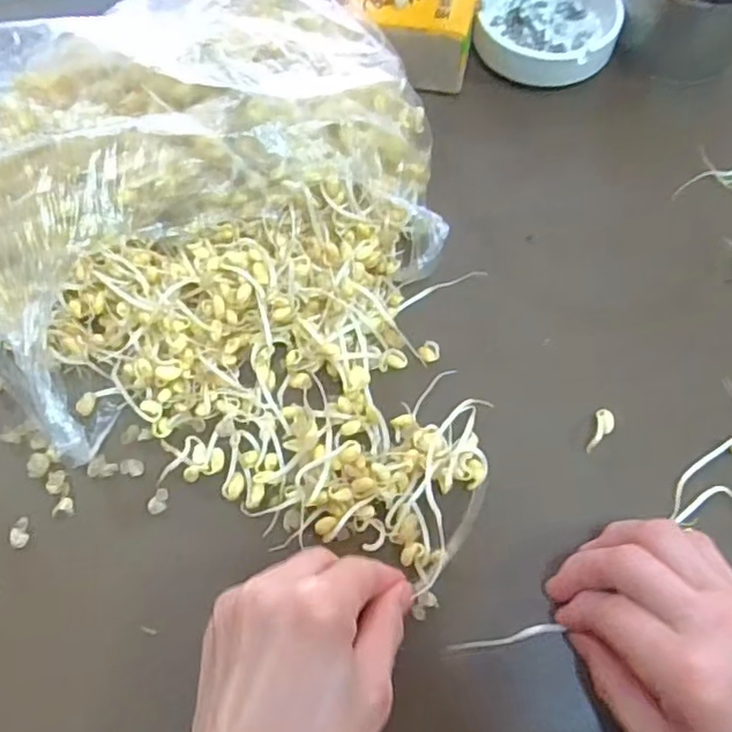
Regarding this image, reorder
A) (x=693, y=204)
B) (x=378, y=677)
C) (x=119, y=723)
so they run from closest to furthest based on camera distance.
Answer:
(x=378, y=677) → (x=119, y=723) → (x=693, y=204)

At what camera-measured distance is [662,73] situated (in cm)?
45.5

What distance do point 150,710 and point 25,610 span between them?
0.259 feet

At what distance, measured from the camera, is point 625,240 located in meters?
0.404

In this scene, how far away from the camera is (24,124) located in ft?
1.297

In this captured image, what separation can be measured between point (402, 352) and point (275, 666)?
187 millimetres

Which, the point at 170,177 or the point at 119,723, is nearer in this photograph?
the point at 119,723

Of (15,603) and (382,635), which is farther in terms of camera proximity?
(15,603)

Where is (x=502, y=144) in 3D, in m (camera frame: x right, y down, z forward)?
(0.096, -0.155, 0.464)

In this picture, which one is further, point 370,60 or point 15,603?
point 370,60

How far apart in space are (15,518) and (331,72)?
0.955 feet

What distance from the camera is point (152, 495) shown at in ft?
1.129

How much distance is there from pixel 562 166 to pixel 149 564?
35.8 cm

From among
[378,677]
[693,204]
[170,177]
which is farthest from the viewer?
[693,204]

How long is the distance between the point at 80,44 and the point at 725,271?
15.38 inches

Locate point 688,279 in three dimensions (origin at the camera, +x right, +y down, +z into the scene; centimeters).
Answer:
(19.3, -5.1, 39.2)

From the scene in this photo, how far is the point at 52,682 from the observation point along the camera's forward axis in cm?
31.9

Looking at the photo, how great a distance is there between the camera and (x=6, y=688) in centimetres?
31.6

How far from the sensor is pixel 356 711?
0.238 metres

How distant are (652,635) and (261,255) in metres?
0.258

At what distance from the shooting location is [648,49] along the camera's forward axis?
17.79 inches

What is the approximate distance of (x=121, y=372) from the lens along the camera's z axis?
364 mm

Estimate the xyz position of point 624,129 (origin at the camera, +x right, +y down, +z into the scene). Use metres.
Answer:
(0.182, -0.166, 0.465)
